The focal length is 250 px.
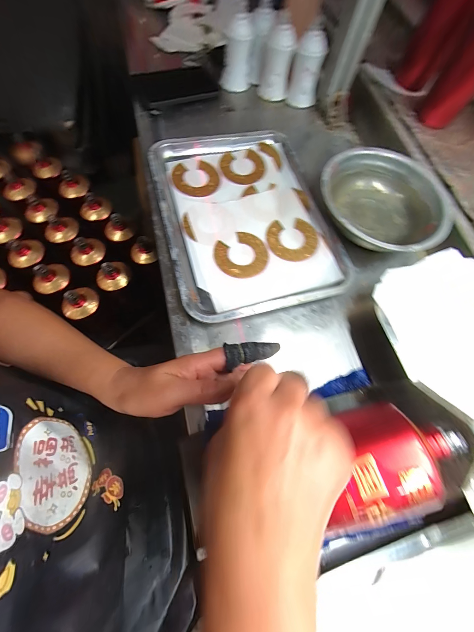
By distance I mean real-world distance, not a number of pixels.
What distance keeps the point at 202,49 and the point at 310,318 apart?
702 mm

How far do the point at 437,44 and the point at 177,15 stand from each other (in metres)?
0.602

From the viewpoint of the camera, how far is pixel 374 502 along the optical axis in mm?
176

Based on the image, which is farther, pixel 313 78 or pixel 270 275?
pixel 313 78

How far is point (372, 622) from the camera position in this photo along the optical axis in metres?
0.384

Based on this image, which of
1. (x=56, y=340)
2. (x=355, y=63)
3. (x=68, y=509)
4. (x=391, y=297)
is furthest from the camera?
(x=355, y=63)

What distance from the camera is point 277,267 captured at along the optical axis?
1.247 feet

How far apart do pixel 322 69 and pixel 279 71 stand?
84mm

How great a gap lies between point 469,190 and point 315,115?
1.093 feet

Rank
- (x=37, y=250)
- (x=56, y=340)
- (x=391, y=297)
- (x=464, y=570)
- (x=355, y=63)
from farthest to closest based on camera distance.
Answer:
(x=37, y=250)
(x=355, y=63)
(x=464, y=570)
(x=391, y=297)
(x=56, y=340)

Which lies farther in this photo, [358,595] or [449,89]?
[449,89]

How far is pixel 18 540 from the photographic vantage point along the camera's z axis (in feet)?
0.526

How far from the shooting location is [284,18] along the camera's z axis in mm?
473

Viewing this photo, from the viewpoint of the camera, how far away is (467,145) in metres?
0.498

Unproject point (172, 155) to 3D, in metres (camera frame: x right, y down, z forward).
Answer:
(-0.115, -0.286, 0.442)

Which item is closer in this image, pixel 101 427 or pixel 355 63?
pixel 101 427

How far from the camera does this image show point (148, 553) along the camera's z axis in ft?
0.892

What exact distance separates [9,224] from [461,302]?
94.2 cm

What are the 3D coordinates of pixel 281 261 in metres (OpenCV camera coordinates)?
(0.070, -0.085, 0.387)

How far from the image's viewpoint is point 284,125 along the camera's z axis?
0.531m

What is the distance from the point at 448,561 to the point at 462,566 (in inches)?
0.67

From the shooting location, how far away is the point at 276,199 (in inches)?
16.95

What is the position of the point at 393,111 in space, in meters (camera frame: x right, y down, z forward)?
(0.331, -0.432, 0.524)
